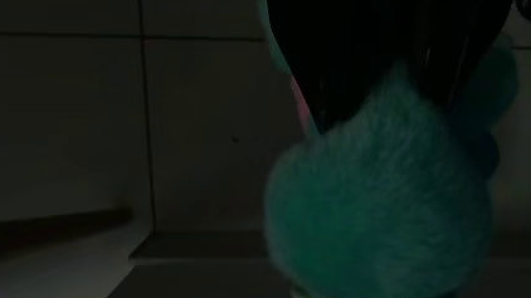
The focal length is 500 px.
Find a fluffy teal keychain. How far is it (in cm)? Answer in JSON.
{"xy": [378, 208], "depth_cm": 7.7}
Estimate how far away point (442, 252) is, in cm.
7.9
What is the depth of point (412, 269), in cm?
8.0
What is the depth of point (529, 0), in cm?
67.9
